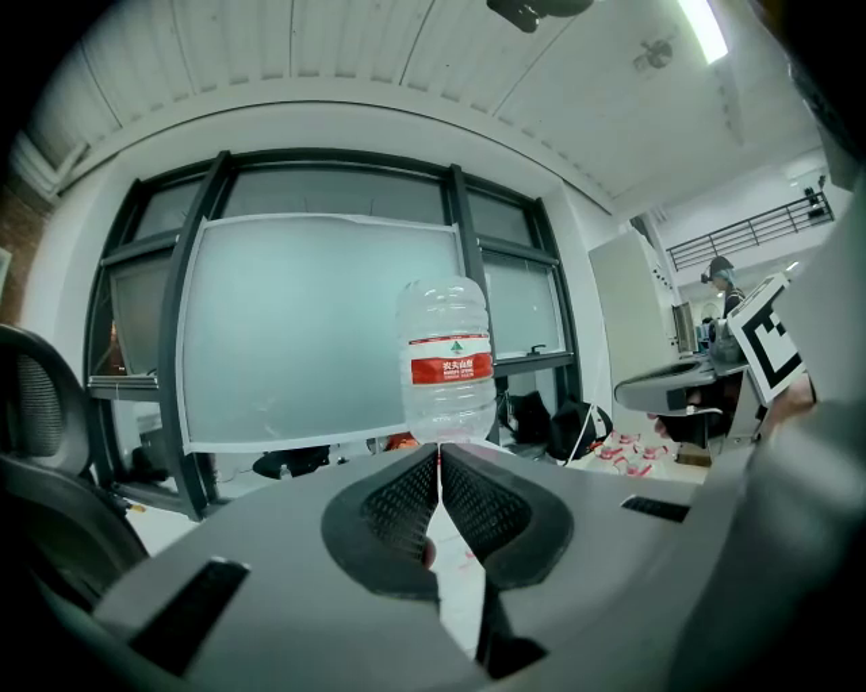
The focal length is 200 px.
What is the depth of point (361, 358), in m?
0.950
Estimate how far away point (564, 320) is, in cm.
147.2
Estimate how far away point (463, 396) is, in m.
0.428
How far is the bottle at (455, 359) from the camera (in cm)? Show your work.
True size ≈ 21.1 cm
Edges: (401, 363), (492, 357)
Apparent size = sqrt((492 - 401)^2 + (363 - 357)^2) = 91 px
Depth = focal length * true size / apparent size = 200 * 21.1 / 91 = 46.4 cm
